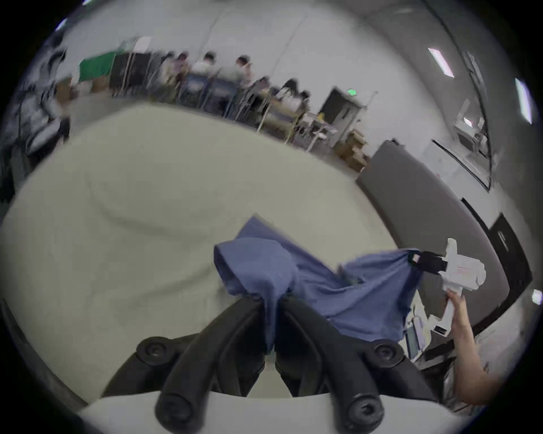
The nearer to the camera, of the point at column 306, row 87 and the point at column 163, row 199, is the point at column 163, row 199.
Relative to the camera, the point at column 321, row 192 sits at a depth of 33.0 inches.
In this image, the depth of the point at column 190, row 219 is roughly 15.3 inches.
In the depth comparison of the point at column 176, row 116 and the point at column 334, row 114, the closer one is the point at column 176, row 116.
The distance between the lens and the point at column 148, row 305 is 8.4 inches.
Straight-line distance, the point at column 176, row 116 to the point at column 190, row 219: 39.5 inches.
